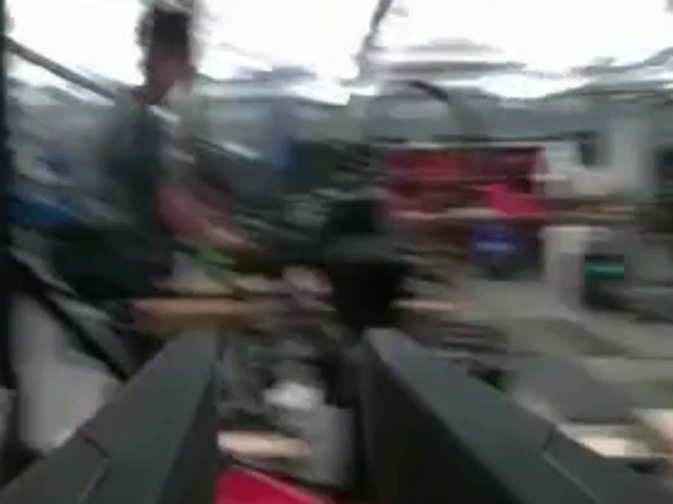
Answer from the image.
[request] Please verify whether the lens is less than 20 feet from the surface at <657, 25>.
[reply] Yep.
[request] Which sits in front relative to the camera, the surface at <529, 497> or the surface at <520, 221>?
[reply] The surface at <529, 497>.
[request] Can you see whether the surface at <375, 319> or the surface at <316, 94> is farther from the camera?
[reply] The surface at <316, 94>.
